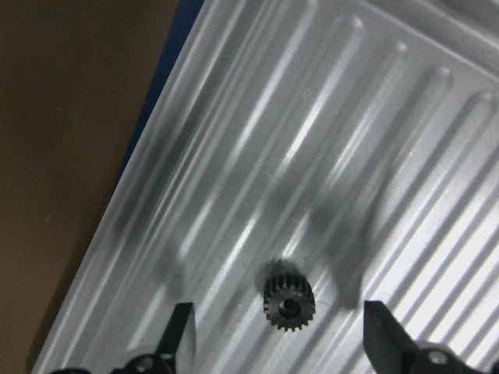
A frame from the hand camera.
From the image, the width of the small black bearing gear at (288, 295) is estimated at two centimetres.
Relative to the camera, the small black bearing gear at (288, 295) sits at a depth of fifteen centimetres.
